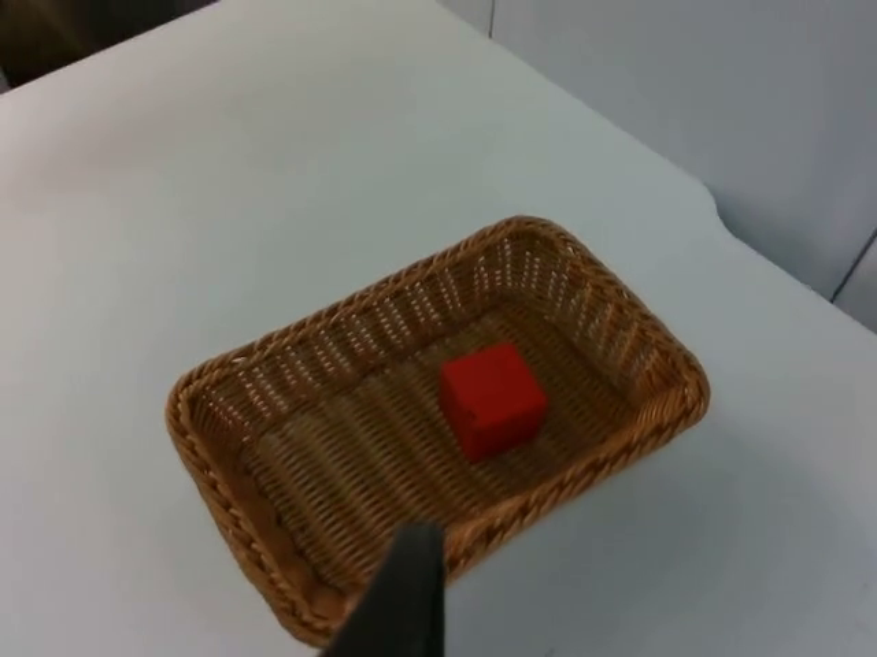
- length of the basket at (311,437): 29.1 centimetres
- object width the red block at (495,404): 6.0 centimetres
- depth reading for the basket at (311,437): 53.4 centimetres
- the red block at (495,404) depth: 48.9 centimetres
